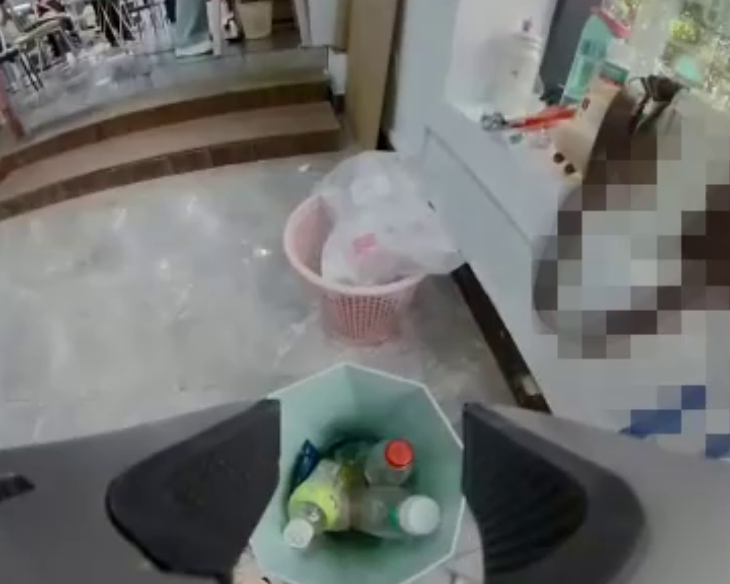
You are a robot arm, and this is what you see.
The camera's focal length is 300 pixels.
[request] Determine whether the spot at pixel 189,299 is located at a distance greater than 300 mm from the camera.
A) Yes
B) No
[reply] A
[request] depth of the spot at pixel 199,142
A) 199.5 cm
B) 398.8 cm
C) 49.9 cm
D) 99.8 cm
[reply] D
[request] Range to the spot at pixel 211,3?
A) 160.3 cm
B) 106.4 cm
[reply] B
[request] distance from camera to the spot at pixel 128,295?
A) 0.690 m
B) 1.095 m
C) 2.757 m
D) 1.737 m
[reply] A
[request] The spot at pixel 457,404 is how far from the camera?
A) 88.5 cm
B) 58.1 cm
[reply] B
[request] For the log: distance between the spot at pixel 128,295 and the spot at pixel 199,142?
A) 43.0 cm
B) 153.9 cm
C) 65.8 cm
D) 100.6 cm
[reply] C
